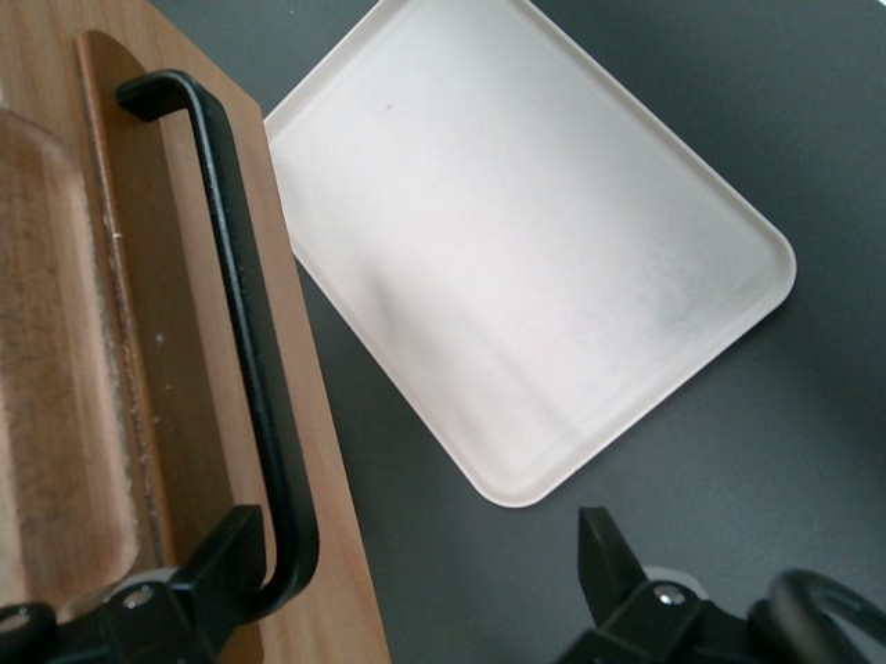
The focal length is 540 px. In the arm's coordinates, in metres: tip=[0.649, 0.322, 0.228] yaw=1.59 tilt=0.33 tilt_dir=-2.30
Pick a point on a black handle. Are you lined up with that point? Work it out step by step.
Black handle: at (155, 96)
Where the gripper would land: (520, 434)
Error right in the image ≈ -0.092 m
Error up in the image ≈ 0.140 m
Image right, in the arm's axes = (cos(yaw), sin(yaw)) = (cos(1.59), sin(1.59)) = (-0.019, 1.000)
Image up, in the arm's axes = (-sin(yaw), cos(yaw)) = (-1.000, -0.019)
Move = error right × image right + error up × image up = -0.092 × (-0.019, 1.000) + 0.140 × (-1.000, -0.019) = (-0.138, -0.095) m
New position = tip + move = (0.649, 0.322) + (-0.138, -0.095) = (0.511, 0.227) m
Distance to move = √((-0.138)² + (-0.095)²) = 0.168 m
Lined up (within 0.02 m)? 0.168 ≥ 0.02, so no
